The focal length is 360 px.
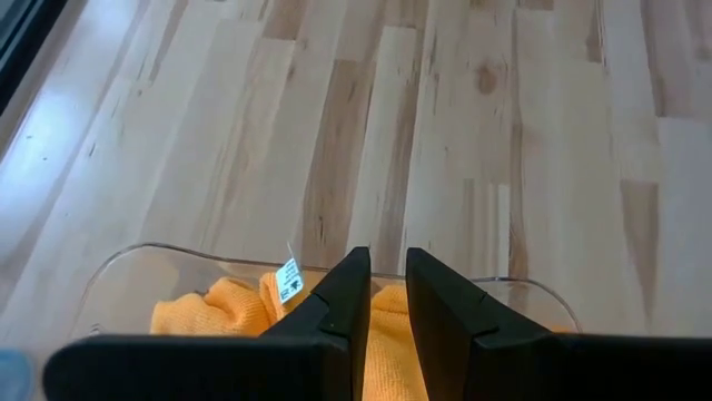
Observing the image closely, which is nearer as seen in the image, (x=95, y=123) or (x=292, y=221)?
(x=292, y=221)

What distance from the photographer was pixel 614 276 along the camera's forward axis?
28.4cm

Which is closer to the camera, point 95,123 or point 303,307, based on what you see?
point 303,307

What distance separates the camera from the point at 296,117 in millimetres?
345

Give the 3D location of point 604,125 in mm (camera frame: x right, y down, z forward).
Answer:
(228, -73, 331)

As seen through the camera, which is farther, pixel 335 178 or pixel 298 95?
pixel 298 95

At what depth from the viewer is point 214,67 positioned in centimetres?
36.9

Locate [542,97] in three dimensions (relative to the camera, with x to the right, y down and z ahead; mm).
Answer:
(176, -102, 343)

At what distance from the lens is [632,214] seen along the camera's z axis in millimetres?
301

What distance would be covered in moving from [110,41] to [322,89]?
0.795 ft

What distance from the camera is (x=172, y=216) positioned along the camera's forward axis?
31.4cm

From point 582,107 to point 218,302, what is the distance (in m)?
0.355

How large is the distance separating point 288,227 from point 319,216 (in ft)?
0.092

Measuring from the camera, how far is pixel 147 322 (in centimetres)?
28.4

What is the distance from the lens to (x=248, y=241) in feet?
0.999

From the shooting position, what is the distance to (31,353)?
279 mm

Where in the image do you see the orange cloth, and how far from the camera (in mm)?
[228,311], 215 mm

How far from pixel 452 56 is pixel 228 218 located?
26.9 centimetres

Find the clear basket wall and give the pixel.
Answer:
(146, 260)
